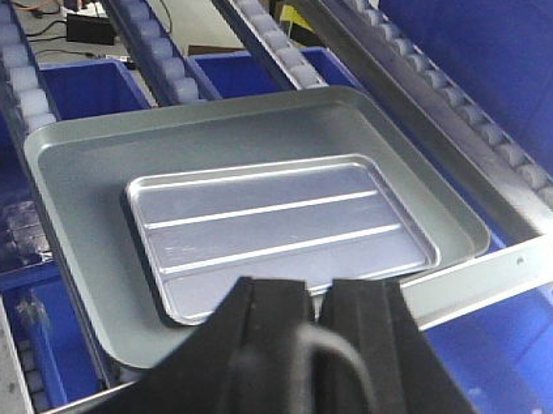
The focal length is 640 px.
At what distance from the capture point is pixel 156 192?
51.4 centimetres

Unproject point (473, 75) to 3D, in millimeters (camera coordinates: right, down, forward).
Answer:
(235, -158, 761)

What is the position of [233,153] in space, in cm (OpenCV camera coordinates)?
(-3.9, -4.8, 58.4)

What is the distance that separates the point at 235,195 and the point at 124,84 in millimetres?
753

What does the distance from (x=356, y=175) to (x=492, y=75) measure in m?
0.257

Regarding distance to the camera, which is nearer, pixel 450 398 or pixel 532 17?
pixel 450 398

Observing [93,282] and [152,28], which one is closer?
[93,282]

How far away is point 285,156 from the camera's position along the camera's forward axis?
593 millimetres

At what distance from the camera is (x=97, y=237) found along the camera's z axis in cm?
46.7

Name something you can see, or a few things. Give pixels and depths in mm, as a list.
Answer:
- silver tray (272, 227): 517 mm

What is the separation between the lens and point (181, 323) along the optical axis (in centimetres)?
42.4

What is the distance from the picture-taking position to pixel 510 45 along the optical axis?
70.3 cm

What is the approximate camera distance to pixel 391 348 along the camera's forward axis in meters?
0.094

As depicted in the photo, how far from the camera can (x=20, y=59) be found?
2.030ft

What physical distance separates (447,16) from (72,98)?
802 millimetres

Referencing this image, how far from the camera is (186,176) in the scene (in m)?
0.531

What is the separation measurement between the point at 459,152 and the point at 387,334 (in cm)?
59.1

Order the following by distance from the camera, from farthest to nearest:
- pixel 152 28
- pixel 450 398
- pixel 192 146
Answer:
1. pixel 152 28
2. pixel 192 146
3. pixel 450 398
